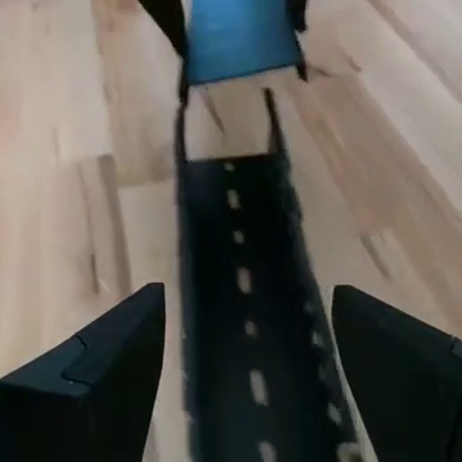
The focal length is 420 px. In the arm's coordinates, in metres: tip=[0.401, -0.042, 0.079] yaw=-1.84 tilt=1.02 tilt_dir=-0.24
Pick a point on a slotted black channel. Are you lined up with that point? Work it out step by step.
Slotted black channel: pixel (266, 403)
Going straight down, the gripper lands at: (251, 397)
Error right in the image: about 0.006 m
Error up in the image: about -0.003 m
Image right, in the arm's axes = (cos(yaw), sin(yaw)) = (cos(-1.84), sin(-1.84)) = (-0.266, -0.964)
Image up, in the arm's axes = (-sin(yaw), cos(yaw)) = (0.964, -0.266)
Move = error right * image right + error up * image up = 0.006 * (-0.266, -0.964) + (-0.003) * (0.964, -0.266) = (-0.004, -0.005) m
Goal = tip + move = (0.401, -0.042) + (-0.004, -0.005) = (0.397, -0.047) m
Length of the move = sqrt((-0.004)^2 + (-0.005)^2) = 0.006 m
Lined up (within 0.02 m)? 0.006 < 0.02, so yes
